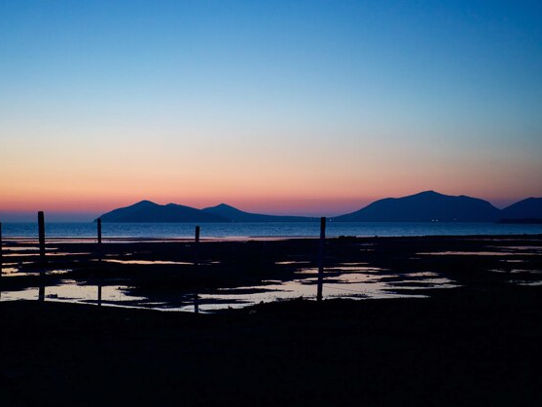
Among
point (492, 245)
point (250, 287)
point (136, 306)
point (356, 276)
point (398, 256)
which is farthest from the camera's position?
point (492, 245)

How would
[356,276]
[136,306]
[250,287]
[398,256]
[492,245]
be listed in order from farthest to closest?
[492,245]
[398,256]
[356,276]
[250,287]
[136,306]

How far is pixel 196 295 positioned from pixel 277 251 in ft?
106

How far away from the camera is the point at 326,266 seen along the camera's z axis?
123ft

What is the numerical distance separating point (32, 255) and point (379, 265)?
1155 inches

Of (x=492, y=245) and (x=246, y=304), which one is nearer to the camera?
(x=246, y=304)

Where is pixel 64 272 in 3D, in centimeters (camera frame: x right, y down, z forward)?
(-1181, 393, 3306)

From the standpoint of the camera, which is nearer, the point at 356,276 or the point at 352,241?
the point at 356,276

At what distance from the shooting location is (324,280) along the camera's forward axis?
28250mm

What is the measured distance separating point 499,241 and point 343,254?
127 ft

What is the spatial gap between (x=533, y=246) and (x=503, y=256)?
69.9ft

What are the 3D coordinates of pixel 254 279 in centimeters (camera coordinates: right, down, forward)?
(-82, 378, 2859)

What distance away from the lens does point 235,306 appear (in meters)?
19.3

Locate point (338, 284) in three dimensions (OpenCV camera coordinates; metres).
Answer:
(3.06, 3.71, 26.41)

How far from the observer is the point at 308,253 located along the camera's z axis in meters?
50.9

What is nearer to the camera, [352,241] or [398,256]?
[398,256]

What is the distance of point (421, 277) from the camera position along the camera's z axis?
2989 centimetres

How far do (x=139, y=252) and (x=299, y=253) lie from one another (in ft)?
49.6

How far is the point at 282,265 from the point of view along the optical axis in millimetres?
37786

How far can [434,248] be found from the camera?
60.8 meters

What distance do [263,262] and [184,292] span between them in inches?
686

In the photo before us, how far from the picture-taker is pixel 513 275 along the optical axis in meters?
30.5

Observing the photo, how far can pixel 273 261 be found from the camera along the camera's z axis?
41.3 metres
